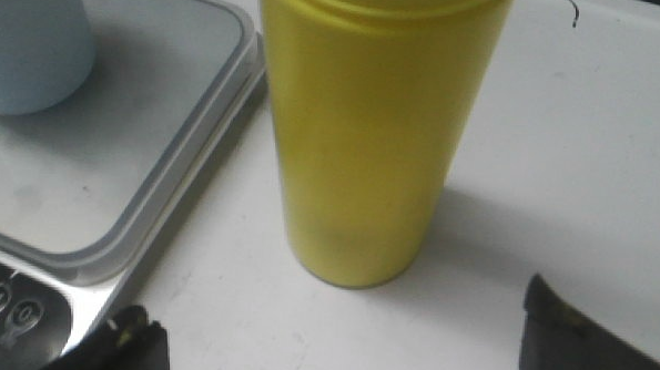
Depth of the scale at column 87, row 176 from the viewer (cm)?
approx. 21.7 centimetres

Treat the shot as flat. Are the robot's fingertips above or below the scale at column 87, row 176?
below

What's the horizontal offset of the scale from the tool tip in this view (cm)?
9.9 centimetres to the left

